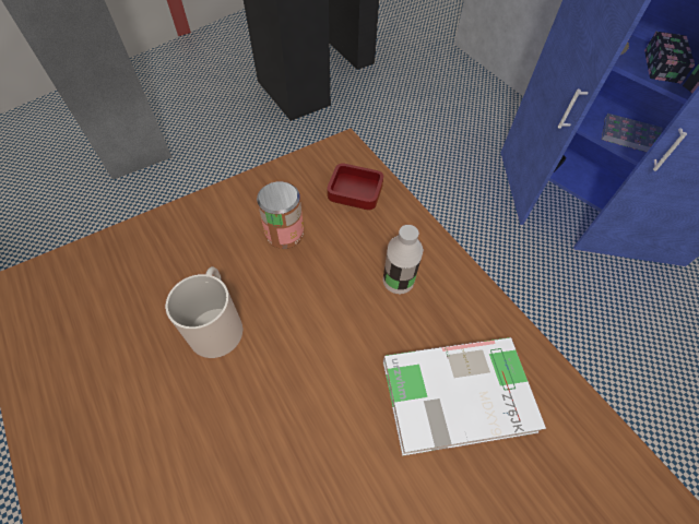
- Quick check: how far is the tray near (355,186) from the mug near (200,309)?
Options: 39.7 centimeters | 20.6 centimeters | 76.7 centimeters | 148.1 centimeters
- 39.7 centimeters
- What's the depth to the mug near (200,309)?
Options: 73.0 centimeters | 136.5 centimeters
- 73.0 centimeters
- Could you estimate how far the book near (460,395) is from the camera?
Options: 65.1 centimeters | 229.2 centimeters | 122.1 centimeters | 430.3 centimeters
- 65.1 centimeters
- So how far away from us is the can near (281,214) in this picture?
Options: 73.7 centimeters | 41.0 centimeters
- 73.7 centimeters
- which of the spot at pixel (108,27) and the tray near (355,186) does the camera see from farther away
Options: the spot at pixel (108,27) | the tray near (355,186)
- the spot at pixel (108,27)
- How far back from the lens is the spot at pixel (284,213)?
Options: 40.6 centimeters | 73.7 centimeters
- 73.7 centimeters
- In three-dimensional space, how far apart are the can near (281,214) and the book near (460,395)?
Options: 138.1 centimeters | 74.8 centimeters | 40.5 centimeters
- 40.5 centimeters
